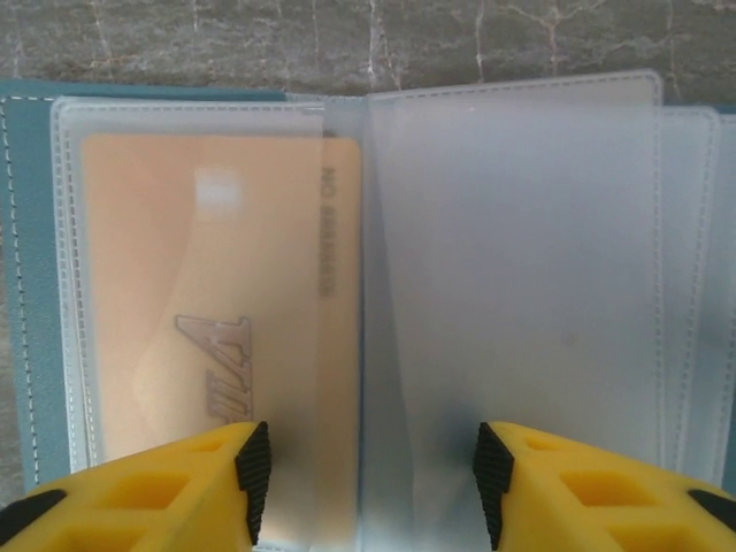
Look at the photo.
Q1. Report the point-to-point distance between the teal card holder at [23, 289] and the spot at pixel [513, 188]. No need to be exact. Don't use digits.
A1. eleven centimetres

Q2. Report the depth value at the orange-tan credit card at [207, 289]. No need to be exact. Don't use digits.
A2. nine centimetres

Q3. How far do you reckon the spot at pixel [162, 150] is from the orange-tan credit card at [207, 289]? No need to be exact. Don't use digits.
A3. three centimetres

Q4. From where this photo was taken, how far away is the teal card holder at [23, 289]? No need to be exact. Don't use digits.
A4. ten centimetres

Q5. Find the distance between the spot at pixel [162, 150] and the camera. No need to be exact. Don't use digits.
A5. nine centimetres

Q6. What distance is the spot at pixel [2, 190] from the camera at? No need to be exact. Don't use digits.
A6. ten centimetres

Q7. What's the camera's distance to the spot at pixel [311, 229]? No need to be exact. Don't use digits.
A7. nine centimetres

